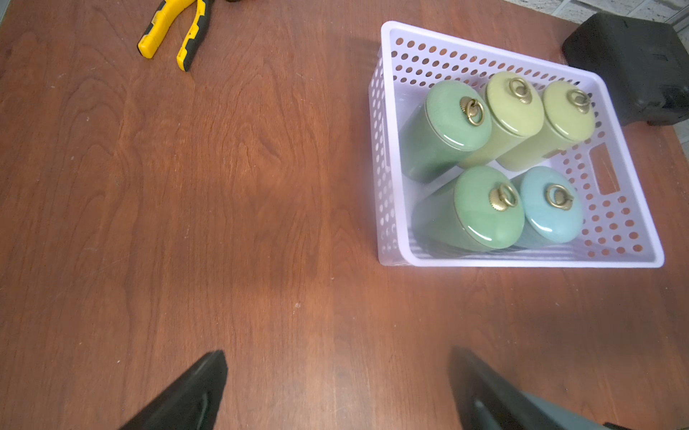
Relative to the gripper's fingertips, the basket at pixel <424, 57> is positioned 4 inches to the right, 5 inches up and 12 inches forward.
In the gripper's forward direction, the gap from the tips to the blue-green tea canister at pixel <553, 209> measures 6 inches.
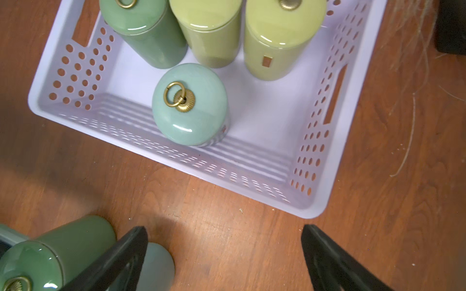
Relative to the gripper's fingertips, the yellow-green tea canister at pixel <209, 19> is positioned 1 inch to the left, 5 inches up and 5 inches forward.
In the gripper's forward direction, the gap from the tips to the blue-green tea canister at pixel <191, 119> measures 3 inches.
